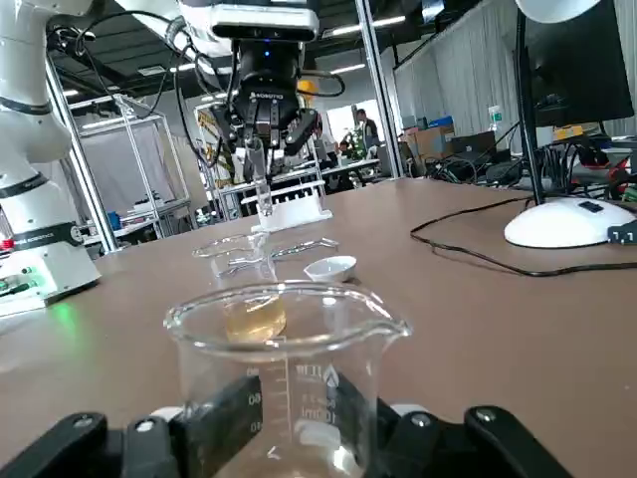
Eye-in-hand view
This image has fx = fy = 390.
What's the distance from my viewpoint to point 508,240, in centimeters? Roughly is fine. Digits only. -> 50
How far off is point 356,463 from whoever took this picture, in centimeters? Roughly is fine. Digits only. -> 12
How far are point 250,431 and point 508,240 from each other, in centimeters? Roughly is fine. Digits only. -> 47
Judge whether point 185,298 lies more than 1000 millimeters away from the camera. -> Nope.
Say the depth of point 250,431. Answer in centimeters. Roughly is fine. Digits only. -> 12
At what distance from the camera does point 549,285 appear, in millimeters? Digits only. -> 354
